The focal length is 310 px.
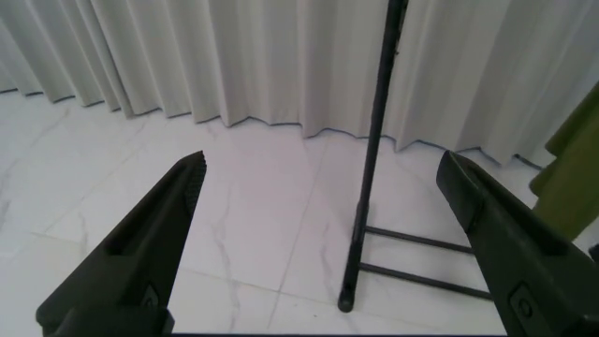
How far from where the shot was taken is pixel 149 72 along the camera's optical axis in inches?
55.49

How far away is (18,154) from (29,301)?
799 millimetres

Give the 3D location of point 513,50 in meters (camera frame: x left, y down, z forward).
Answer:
(-0.737, -0.412, 1.024)

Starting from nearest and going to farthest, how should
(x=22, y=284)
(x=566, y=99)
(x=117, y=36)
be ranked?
(x=22, y=284)
(x=566, y=99)
(x=117, y=36)

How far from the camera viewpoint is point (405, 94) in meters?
1.185

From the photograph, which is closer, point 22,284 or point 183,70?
point 22,284

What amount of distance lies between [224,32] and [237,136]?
438 millimetres

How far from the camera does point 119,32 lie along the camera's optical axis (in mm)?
1275

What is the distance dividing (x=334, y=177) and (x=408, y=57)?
0.526 meters

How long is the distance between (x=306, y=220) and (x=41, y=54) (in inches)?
60.80

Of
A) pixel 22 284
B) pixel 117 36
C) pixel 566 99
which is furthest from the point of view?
pixel 117 36

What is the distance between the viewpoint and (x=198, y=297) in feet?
2.613

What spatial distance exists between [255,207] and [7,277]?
2.356 ft

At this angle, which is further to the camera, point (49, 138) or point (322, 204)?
point (49, 138)

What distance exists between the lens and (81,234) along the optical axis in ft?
3.115

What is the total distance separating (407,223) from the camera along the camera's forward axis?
100.5cm

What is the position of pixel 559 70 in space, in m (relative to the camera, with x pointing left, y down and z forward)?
(-0.869, -0.332, 0.995)

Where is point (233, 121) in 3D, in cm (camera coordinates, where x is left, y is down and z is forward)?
(30.8, -23.2, 143.8)

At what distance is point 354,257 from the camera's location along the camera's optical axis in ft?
2.824

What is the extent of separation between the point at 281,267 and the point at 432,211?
1.847ft

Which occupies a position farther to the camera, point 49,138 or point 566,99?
point 49,138

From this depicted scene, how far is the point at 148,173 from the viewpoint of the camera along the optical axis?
1178mm

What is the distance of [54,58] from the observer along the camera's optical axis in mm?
1468
